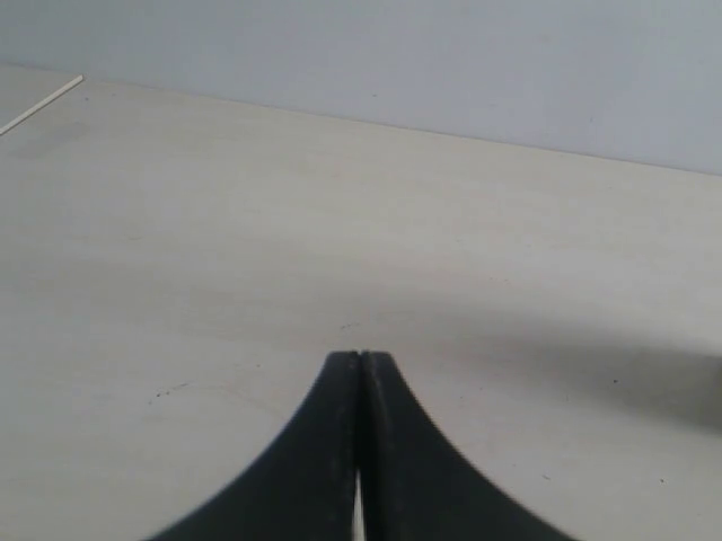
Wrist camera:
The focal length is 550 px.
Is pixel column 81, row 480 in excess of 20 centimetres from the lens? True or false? True
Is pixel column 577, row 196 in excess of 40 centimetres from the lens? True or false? True
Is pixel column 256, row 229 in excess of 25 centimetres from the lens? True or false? True
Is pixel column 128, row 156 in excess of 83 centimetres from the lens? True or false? False
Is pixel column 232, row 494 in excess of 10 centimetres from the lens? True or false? False
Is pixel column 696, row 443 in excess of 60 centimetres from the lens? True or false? False
